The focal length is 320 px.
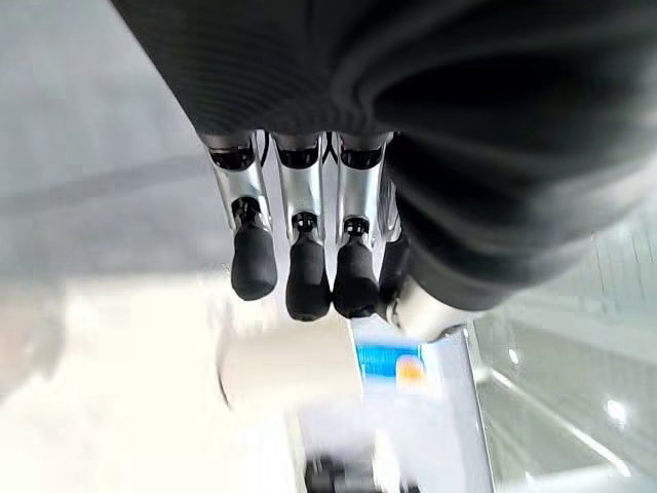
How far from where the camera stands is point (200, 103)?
7.5 cm

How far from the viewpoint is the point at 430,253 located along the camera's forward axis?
0.272ft

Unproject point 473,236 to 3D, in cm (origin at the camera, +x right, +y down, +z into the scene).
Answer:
(2.9, -0.6, 6.7)

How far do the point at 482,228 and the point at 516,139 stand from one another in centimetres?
2.1

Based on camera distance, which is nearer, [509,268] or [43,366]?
[509,268]

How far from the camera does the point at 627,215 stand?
0.190ft

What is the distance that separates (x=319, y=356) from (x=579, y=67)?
0.294 meters

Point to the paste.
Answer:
(391,364)

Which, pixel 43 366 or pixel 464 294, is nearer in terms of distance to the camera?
pixel 464 294

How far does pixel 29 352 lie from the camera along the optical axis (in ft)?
0.430

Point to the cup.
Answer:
(292, 359)

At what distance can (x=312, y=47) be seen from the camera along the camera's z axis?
1.91 inches

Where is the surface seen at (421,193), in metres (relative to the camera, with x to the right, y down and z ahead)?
(0.019, -0.016, 0.069)

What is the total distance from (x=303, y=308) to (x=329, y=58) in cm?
10.3

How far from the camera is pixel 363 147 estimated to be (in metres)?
0.118

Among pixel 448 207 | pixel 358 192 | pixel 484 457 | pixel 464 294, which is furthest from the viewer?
pixel 484 457

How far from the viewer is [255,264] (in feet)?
0.415

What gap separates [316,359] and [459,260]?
251 mm

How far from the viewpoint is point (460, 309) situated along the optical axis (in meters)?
0.100
